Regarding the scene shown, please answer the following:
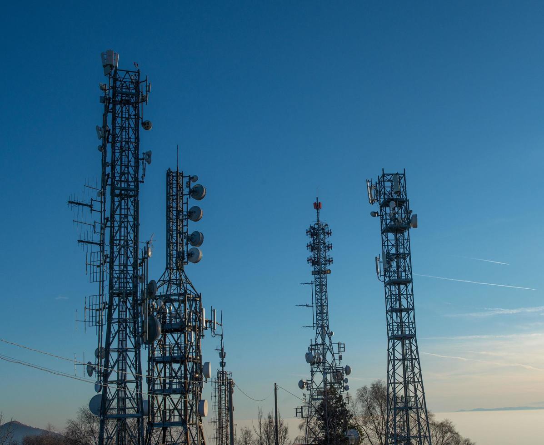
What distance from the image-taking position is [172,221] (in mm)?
44375

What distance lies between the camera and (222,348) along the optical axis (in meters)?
56.0

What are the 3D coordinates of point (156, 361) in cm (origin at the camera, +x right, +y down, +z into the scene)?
(-713, 858, 4059)

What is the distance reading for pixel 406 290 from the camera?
5562cm

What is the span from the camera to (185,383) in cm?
3997

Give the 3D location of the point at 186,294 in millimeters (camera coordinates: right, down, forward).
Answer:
(-5438, 4532, 41594)

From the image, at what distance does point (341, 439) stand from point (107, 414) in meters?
30.3

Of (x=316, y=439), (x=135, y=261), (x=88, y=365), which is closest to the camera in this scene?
(x=88, y=365)

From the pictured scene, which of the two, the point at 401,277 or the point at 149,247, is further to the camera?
the point at 401,277

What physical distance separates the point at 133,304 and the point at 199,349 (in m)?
5.60

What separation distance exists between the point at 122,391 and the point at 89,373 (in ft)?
8.11

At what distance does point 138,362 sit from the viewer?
122 feet

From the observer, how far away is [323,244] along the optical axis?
70.8 meters

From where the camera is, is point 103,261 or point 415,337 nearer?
point 103,261

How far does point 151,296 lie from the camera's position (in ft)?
127

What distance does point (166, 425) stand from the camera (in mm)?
39625

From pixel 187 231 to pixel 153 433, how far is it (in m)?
13.0

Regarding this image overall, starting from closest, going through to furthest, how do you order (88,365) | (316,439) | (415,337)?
(88,365)
(415,337)
(316,439)

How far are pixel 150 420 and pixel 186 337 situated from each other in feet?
17.7

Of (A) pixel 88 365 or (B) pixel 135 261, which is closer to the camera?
(A) pixel 88 365

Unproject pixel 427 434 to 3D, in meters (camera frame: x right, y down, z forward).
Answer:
(15.00, 20.46, 63.41)

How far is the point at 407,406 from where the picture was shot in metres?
54.1

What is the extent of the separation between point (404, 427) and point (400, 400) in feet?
7.52
